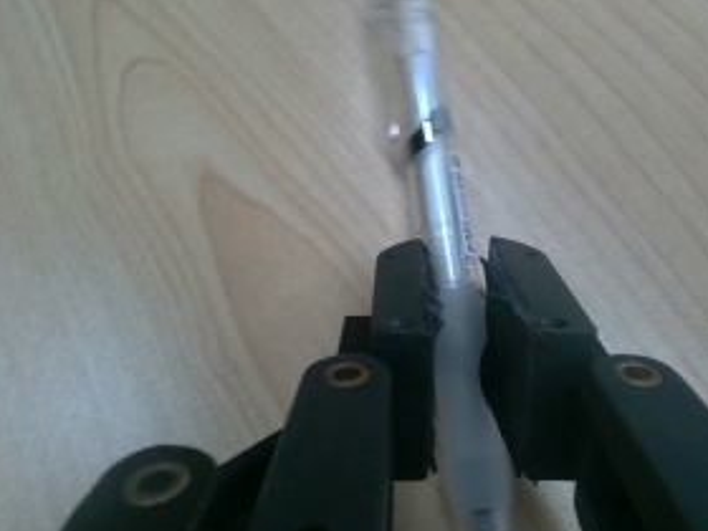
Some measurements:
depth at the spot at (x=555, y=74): 130mm
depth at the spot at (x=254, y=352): 115mm
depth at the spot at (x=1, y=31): 157mm
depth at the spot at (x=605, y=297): 109mm
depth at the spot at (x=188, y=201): 130mm
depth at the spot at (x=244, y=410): 111mm
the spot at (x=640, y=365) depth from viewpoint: 67mm
